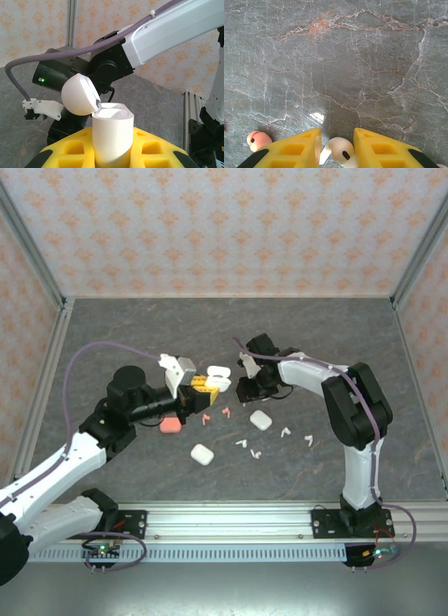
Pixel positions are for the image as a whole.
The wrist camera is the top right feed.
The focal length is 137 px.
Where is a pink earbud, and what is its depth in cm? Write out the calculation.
Location: (257, 139)
Edges: (248, 144), (267, 134)
Size in the image = sqrt((267 - 248)^2 + (144 - 134)^2) = 21 px
True size ≈ 1.7 cm
Depth = focal length * true size / size in the image = 137 * 1.7 / 21 = 11.1 cm
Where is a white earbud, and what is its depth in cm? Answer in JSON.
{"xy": [341, 150], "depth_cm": 8.8}
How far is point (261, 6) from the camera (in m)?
0.100
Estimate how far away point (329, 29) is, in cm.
8.7
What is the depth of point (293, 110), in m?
0.106
